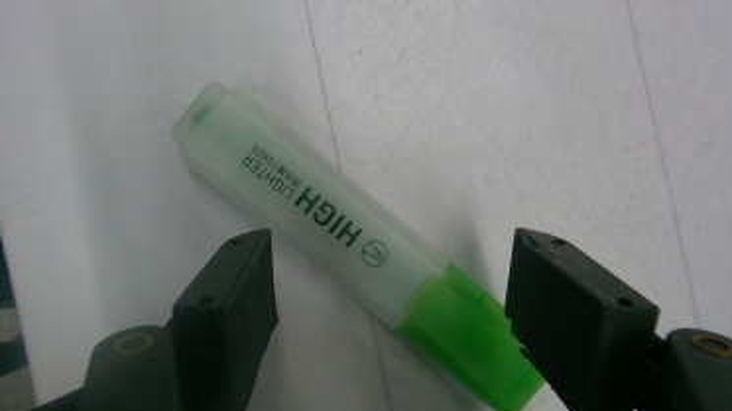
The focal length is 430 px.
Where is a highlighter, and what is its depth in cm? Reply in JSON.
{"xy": [243, 148], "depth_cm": 11.9}
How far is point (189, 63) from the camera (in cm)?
13.0
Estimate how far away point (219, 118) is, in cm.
11.9
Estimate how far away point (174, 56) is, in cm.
13.0
